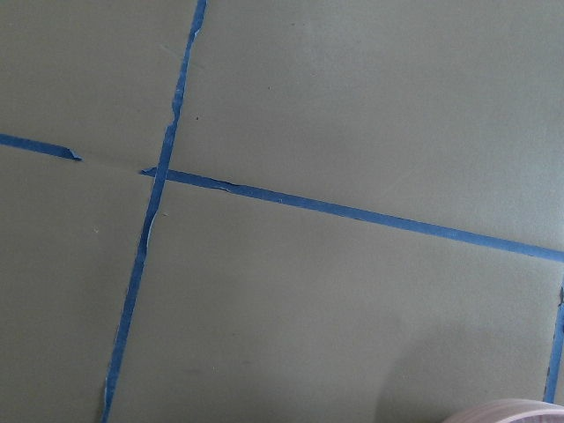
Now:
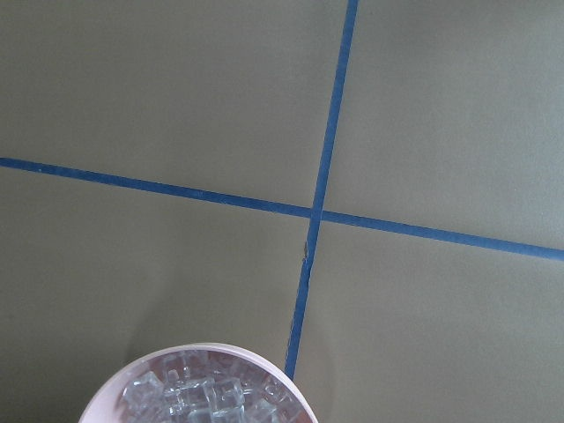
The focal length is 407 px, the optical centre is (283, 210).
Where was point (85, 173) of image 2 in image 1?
[332, 206]
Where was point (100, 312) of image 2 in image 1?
[349, 358]
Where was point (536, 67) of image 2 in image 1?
out of view
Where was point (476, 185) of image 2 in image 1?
out of view
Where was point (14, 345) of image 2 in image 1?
[251, 395]
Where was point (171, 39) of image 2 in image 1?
[424, 67]
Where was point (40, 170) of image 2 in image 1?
[280, 201]
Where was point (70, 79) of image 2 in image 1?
[315, 102]
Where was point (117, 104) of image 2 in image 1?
[367, 133]
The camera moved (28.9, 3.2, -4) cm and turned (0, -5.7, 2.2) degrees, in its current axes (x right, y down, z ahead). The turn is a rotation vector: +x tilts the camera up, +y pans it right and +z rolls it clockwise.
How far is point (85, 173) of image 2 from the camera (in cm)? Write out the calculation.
Match in image 1: (332, 206)
Lens distortion: small
Corrected for the turn = (332, 206) rotated by (0, 5.7, -2.2) degrees = (374, 203)
Shift in x = 374 - 85 = 289 px
Pixels from centre = 374 - 283 = 91 px
Depth = (focal length * move right - pixels from centre * move ahead) / shift = (407 * 28.9 - 91 * (-4)) / 289 = (11762.3 - (-364)) / 289 = 12126.3 / 289 = 42.0 cm
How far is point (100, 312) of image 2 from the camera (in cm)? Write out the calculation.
Match in image 1: (349, 358)
Lens distortion: small
Corrected for the turn = (349, 358) rotated by (0, 5.7, -2.2) degrees = (397, 358)
Shift in x = 397 - 100 = 297 px
Pixels from centre = 397 - 283 = 114 px
Depth = (focal length * move right - pixels from centre * move ahead) / shift = (407 * 28.9 - 114 * (-4)) / 297 = (11762.3 - (-456)) / 297 = 12218.3 / 297 = 41.1 cm
